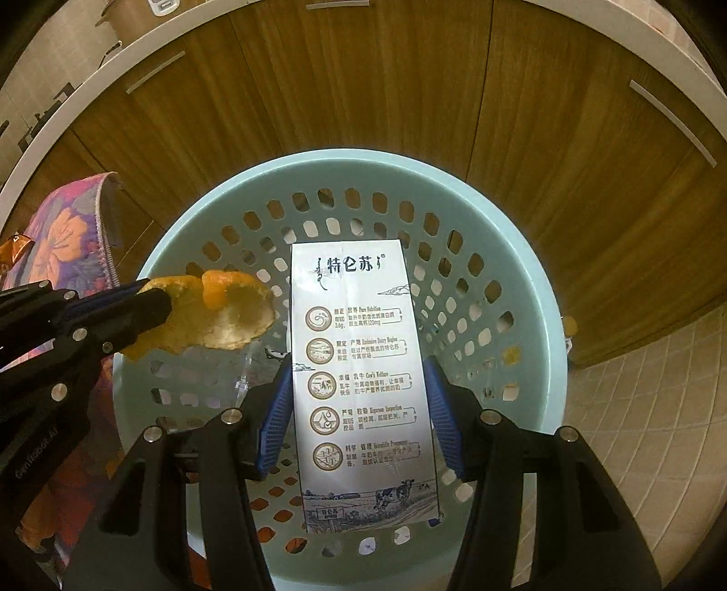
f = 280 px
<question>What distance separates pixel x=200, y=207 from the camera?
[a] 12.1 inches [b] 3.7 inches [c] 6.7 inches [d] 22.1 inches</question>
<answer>c</answer>
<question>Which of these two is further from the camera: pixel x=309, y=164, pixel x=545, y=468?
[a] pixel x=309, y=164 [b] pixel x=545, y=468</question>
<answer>a</answer>
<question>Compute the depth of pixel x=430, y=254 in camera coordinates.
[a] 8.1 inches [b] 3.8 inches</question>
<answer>a</answer>
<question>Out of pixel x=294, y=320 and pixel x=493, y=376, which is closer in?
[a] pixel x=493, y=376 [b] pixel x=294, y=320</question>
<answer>b</answer>
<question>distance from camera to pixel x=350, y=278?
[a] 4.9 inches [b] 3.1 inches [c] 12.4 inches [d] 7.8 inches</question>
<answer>a</answer>
